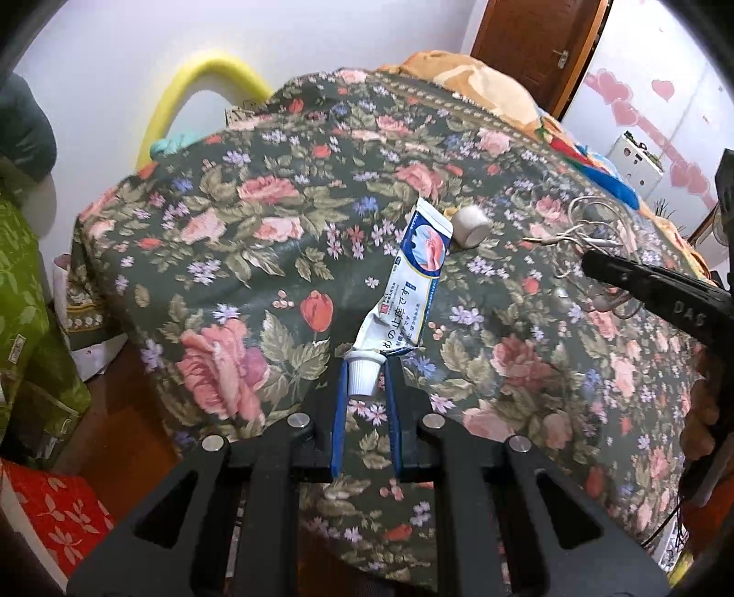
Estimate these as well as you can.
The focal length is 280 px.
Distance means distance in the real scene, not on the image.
Input: The spot at (x=503, y=393) from the spot at (x=376, y=335), distance?
Output: approx. 12.5 centimeters
Input: How far are the spot at (x=473, y=517) and the spot at (x=527, y=163) from each other?
Output: approx. 44.9 centimeters
Input: Looking at this photo, what's the depth of the spot at (x=419, y=169)?
Output: approx. 28.8 centimeters
Input: What depth does the camera see the spot at (x=376, y=335) at?
Output: approx. 12.5 centimeters
Input: Is it the spot at (x=503, y=393) or the spot at (x=473, y=517) that's farther from the camera?
Output: the spot at (x=503, y=393)
